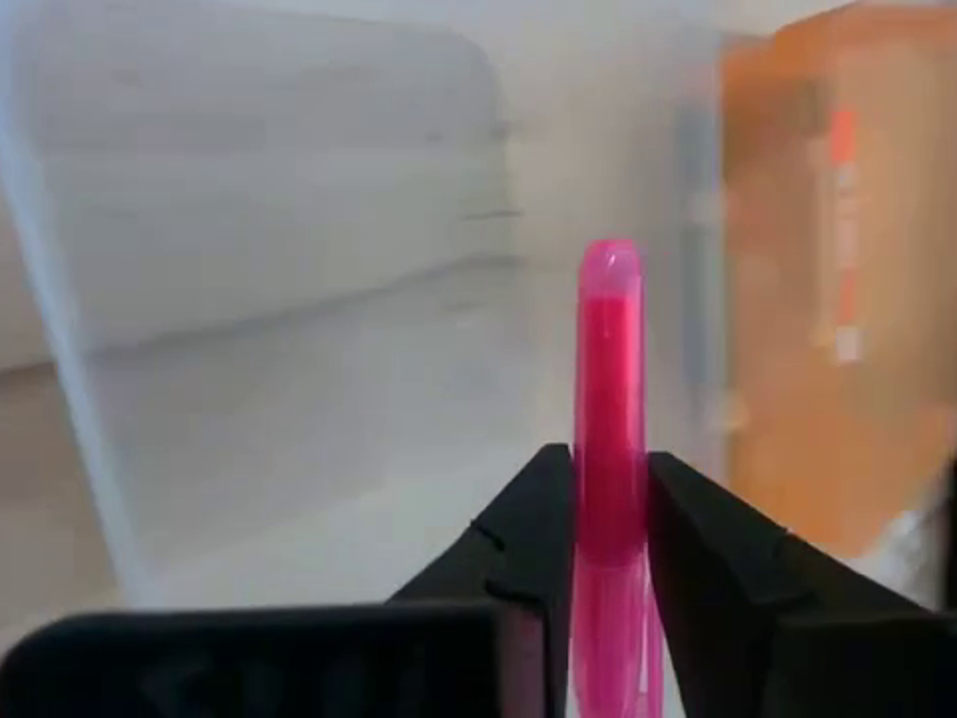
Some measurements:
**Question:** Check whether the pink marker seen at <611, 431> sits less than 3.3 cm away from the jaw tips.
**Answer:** yes

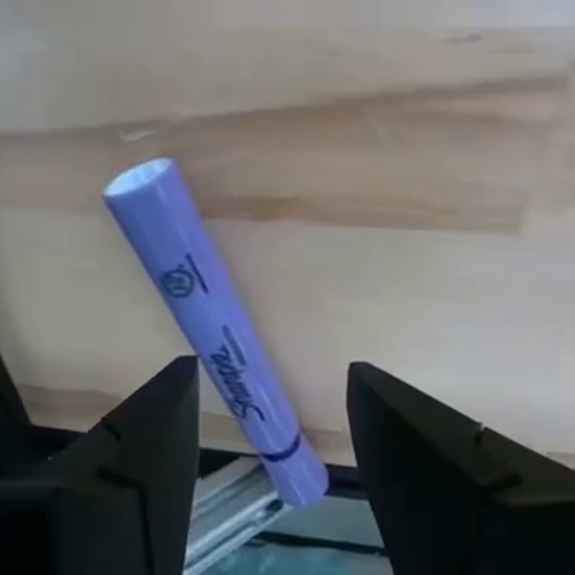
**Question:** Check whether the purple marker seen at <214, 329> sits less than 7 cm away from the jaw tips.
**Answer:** yes

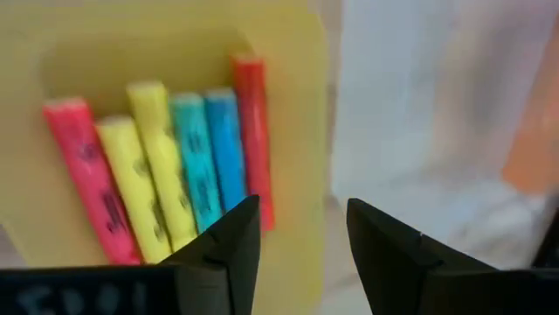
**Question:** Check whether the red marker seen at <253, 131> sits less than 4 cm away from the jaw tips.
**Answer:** no

